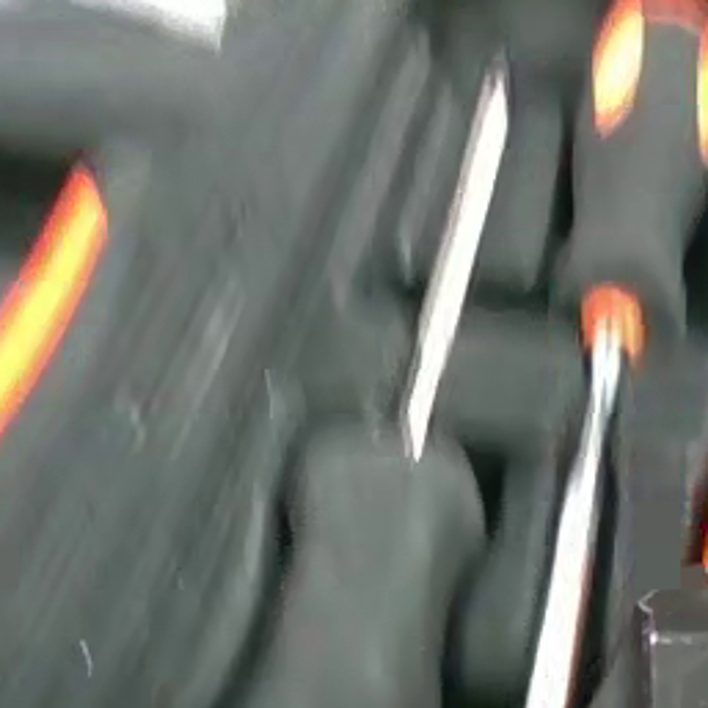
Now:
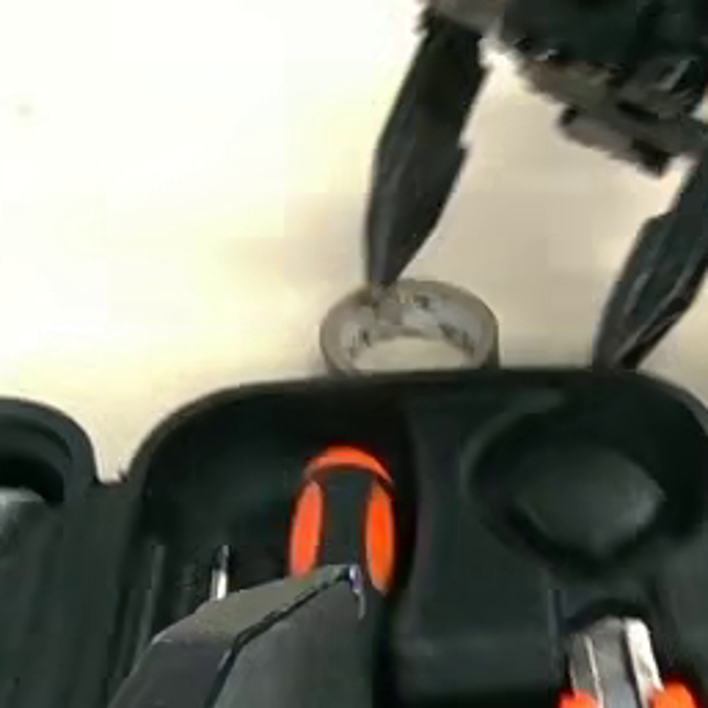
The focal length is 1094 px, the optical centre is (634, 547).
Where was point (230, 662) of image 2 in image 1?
on the gripper
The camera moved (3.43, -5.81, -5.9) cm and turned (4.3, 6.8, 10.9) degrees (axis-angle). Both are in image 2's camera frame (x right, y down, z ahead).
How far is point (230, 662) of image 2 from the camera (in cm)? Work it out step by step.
In image 1: it moves with the camera, so can't triangulate
Depth by eye ~ 7.5 cm
